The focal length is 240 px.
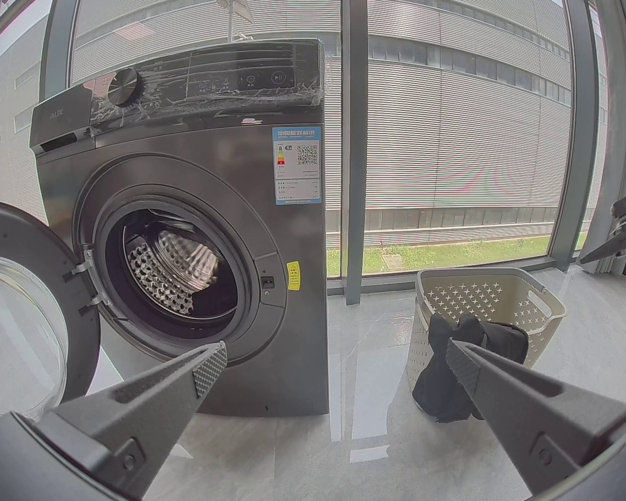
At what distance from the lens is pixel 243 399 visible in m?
0.54

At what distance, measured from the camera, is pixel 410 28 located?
65.9 cm

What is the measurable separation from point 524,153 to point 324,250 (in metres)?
1.33

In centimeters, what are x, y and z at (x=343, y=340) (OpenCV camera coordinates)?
(11.1, 34.4, 86.6)

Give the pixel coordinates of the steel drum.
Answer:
(168, 269)

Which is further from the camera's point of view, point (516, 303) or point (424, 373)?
point (516, 303)

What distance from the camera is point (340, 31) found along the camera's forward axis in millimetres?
678

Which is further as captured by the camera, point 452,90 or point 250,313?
point 452,90

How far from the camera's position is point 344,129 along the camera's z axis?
2.620 feet

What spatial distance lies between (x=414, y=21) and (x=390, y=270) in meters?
1.18

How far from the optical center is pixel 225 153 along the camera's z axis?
0.994 ft

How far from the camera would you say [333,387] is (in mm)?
684

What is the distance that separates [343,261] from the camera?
3.457ft

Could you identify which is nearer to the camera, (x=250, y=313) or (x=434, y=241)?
(x=250, y=313)

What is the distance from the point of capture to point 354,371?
0.73m

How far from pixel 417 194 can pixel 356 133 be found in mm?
440

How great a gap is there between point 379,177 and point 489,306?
0.66 meters

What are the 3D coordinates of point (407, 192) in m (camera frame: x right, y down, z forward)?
(0.427, -0.260, 0.990)
